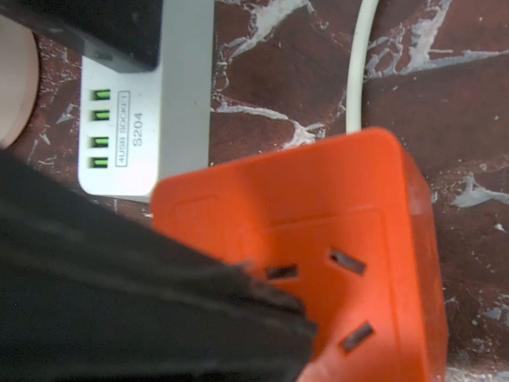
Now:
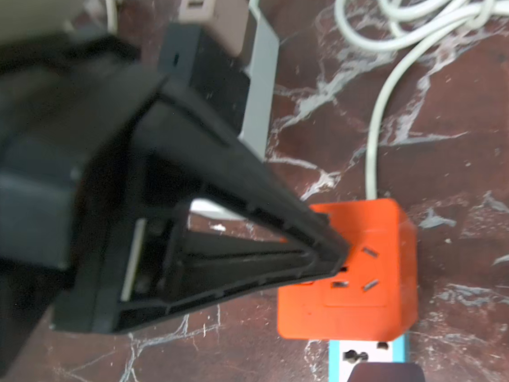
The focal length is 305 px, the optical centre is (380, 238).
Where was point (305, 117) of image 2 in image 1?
[266, 36]
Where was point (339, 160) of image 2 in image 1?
[322, 105]
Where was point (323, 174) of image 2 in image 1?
[299, 127]
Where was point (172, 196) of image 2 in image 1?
moved
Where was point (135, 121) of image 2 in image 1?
moved
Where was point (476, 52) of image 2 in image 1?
out of view
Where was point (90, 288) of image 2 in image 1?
moved
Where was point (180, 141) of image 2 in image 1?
moved
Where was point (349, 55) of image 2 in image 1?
out of view
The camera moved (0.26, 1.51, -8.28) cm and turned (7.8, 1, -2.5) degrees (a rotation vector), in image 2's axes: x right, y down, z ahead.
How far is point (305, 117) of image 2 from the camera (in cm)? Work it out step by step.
Match in image 1: (266, 36)
Lens distortion: small, but non-square pixels can throw off triangulation
Depth by eye ≈ 25.9 cm
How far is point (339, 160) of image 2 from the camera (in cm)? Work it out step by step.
Match in image 1: (322, 105)
Lens distortion: small, but non-square pixels can throw off triangulation
Depth by eye ≈ 24.8 cm
